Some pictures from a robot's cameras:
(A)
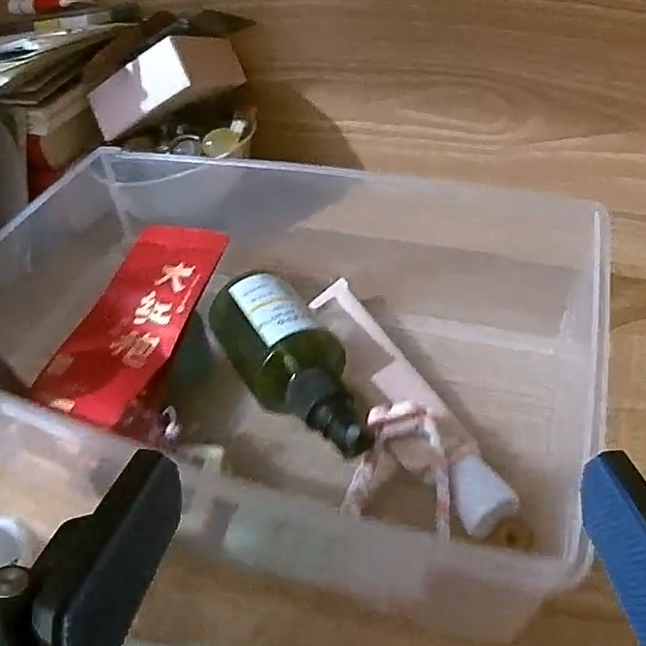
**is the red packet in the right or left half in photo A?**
left

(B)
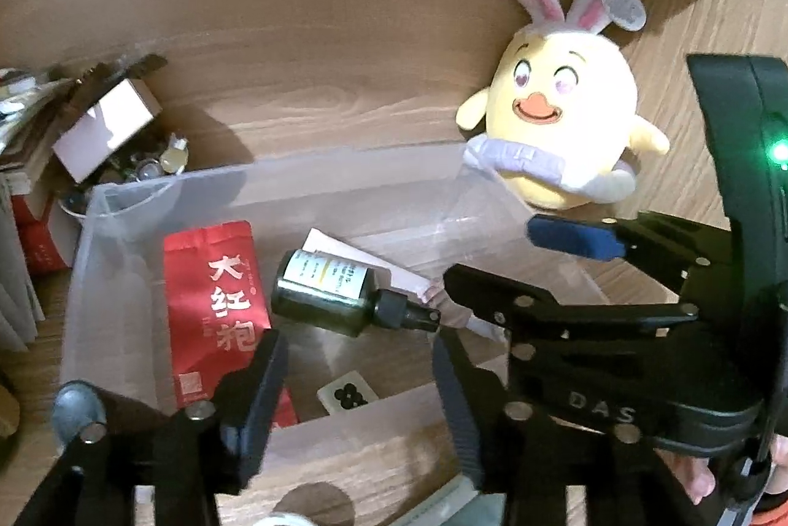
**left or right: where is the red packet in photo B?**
left

